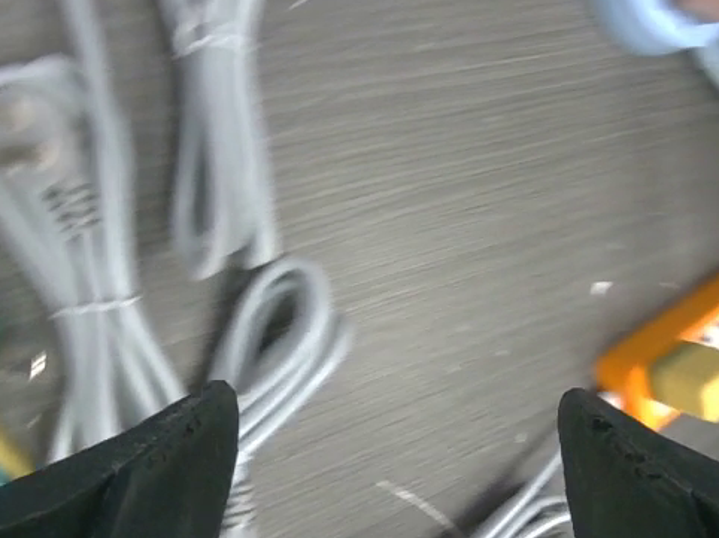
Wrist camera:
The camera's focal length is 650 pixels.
Moving sideways, through which edge could the yellow plug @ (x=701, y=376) leave the frame after the shorter trip: right or left?
(A) left
(B) right
(B) right

If the gripper moved a little to the right in this view, would it get closer to the yellow plug?
(A) yes
(B) no
(A) yes

